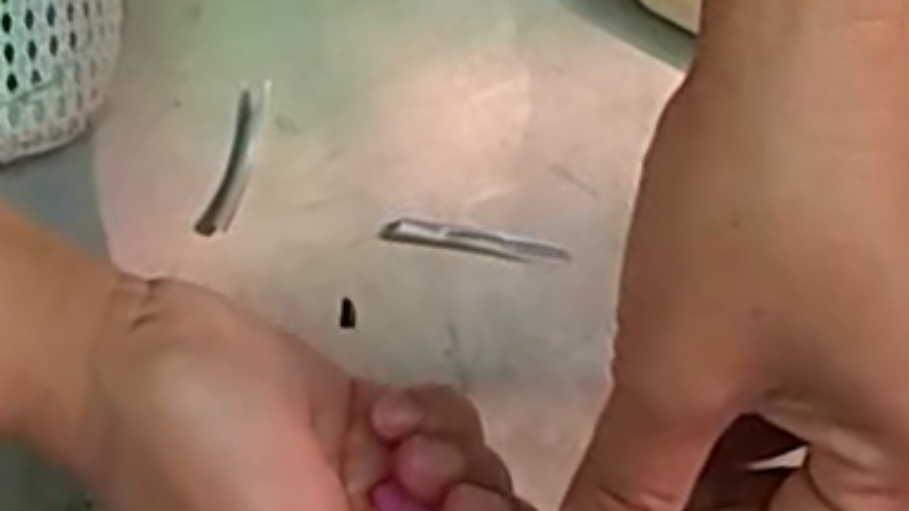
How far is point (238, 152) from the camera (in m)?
0.484
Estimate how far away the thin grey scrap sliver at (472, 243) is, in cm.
48.0
